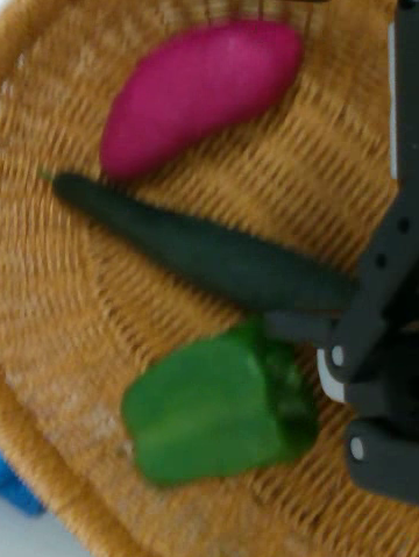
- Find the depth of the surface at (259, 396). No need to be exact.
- roughly 282 millimeters
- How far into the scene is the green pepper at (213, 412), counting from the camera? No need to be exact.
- roughly 290 millimeters
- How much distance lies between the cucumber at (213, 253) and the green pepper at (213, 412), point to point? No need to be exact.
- roughly 70 millimeters
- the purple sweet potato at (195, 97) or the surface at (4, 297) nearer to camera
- the purple sweet potato at (195, 97)
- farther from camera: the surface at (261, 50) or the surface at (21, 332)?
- the surface at (21, 332)
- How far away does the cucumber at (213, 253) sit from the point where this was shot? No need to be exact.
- roughly 313 millimeters
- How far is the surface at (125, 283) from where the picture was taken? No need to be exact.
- roughly 373 millimeters
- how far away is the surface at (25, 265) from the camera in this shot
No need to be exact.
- roughly 365 millimeters
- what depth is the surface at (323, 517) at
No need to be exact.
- roughly 343 millimeters
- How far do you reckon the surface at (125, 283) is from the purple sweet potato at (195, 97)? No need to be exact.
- roughly 114 millimeters
